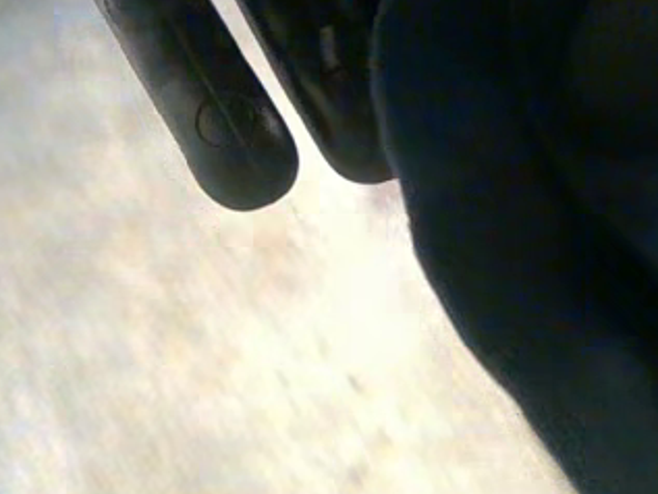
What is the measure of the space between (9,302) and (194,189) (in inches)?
8.73

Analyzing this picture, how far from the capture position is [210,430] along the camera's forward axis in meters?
0.81

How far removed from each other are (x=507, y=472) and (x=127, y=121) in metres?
0.61

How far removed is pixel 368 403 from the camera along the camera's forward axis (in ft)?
2.59

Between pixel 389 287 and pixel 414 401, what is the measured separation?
12.5 centimetres

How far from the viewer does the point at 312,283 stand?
867 mm

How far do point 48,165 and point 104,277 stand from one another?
185mm

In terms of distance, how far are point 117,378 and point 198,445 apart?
114 millimetres

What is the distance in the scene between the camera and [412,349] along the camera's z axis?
0.81 m

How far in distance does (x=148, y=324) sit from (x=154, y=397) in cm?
8.0

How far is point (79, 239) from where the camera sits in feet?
3.12

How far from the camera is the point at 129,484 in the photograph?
0.80m

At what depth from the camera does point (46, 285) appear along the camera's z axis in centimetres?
92.5

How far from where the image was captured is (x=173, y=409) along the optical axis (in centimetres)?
82.4

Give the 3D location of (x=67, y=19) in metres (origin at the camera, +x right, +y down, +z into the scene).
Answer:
(-0.350, -0.309, 1.144)

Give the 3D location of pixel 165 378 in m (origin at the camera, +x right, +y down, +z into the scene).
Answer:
(-0.157, 0.128, 0.843)

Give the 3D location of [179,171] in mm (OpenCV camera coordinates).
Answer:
(-169, -89, 974)

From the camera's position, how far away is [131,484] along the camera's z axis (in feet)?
2.61
